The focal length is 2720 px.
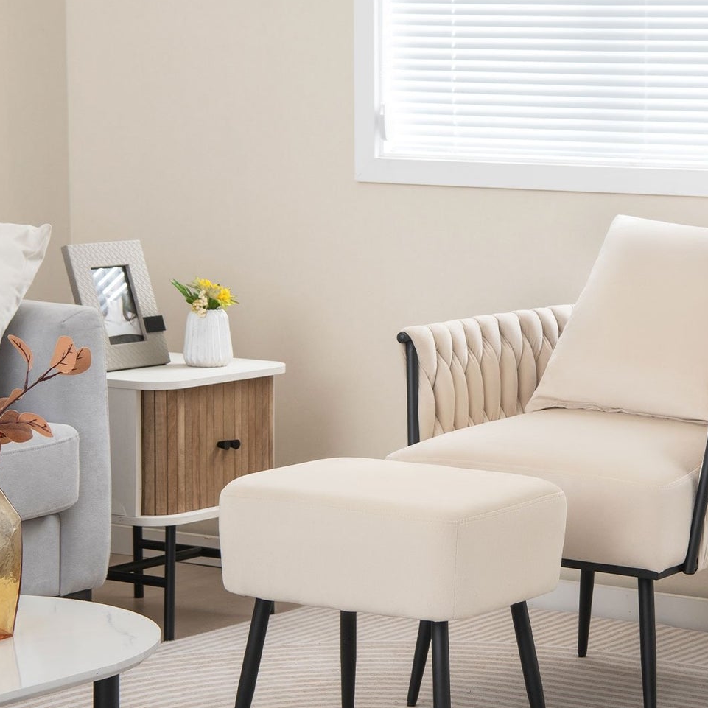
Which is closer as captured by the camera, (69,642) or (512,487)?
(69,642)

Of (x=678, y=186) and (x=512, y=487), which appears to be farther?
(x=678, y=186)

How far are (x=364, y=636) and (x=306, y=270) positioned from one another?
1286mm

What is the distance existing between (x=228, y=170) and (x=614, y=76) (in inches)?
49.9

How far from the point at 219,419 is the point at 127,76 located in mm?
1359

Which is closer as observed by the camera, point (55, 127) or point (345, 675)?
point (345, 675)

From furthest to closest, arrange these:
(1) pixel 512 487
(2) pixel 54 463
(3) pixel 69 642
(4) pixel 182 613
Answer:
(4) pixel 182 613 → (2) pixel 54 463 → (1) pixel 512 487 → (3) pixel 69 642

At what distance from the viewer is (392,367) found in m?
6.77

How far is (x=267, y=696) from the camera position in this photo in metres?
5.23

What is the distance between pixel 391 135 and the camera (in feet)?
22.1

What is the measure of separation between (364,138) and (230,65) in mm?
520

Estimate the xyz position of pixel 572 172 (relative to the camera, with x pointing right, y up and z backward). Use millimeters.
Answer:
(504, 419, -6266)

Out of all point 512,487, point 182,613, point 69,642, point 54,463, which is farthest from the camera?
point 182,613

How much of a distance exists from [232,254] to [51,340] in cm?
161

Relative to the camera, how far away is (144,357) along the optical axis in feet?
20.9

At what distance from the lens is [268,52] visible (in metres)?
6.95

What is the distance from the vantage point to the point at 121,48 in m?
7.30

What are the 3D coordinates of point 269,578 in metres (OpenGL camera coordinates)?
(-0.13, -0.36, -4.33)

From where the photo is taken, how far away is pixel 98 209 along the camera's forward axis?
7.46 metres

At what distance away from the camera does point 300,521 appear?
4264 millimetres

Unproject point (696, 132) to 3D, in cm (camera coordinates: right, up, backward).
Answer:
(77, 50, -613)

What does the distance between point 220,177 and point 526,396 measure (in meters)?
1.69

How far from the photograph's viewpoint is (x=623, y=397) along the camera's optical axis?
5.43m
